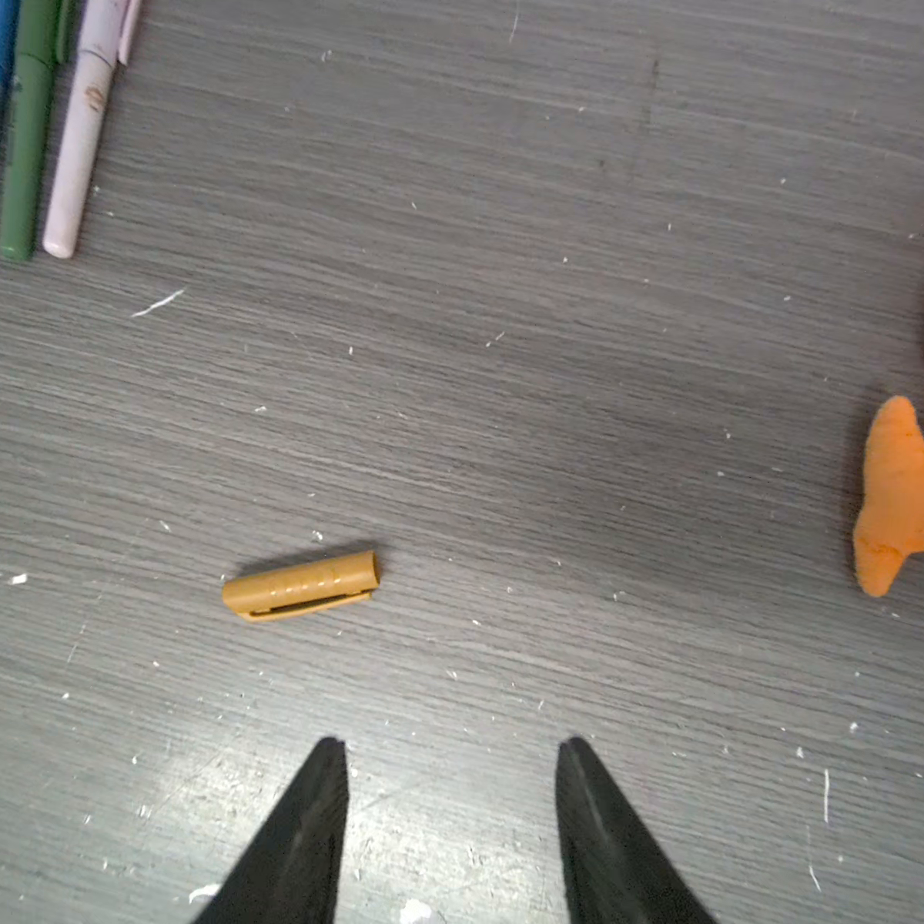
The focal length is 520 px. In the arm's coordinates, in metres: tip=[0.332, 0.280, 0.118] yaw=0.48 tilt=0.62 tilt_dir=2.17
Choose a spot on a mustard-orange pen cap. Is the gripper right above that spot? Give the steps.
Mustard-orange pen cap: pixel (299, 586)
Going straight down, the gripper lands at: (471, 652)
Gap right in the picture ≈ -0.063 m
Gap up in the picture ≈ 0.025 m
Picture right, in the arm's axes = (cos(yaw), sin(yaw)) = (cos(0.48), sin(0.48)) = (0.887, 0.462)
Picture up, in the arm's axes = (-sin(yaw), cos(yaw)) = (-0.462, 0.887)
Move = gap right * picture right + gap up * picture up = -0.063 * (0.887, 0.462) + 0.025 * (-0.462, 0.887) = (-0.067, -0.007) m
New position = tip + move = (0.332, 0.280) + (-0.067, -0.007) = (0.265, 0.273) m
Length of the move = sqrt((-0.067)^2 + (-0.007)^2) = 0.067 m
Lined up (within 0.02 m)? 0.067 >= 0.02, so no
